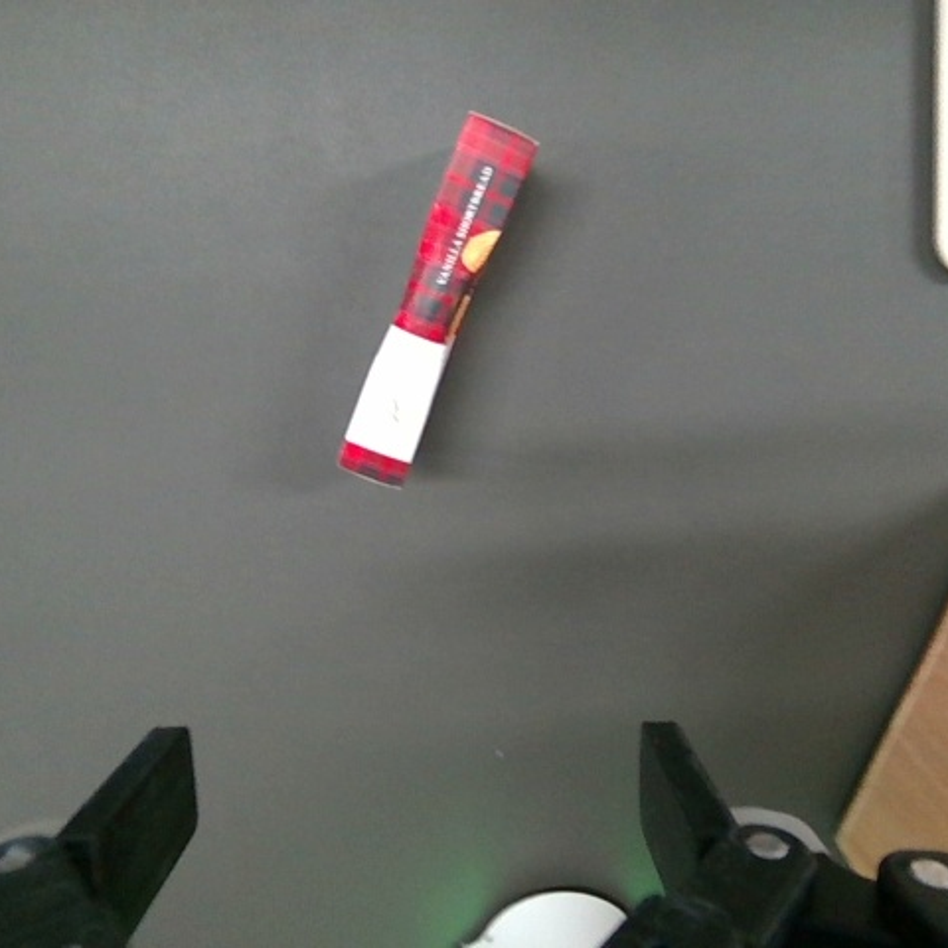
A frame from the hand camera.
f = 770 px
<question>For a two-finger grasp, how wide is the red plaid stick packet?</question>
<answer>3.4 cm</answer>
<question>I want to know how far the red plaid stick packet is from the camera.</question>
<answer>40.8 cm</answer>
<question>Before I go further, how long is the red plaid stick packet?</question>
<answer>20.7 cm</answer>
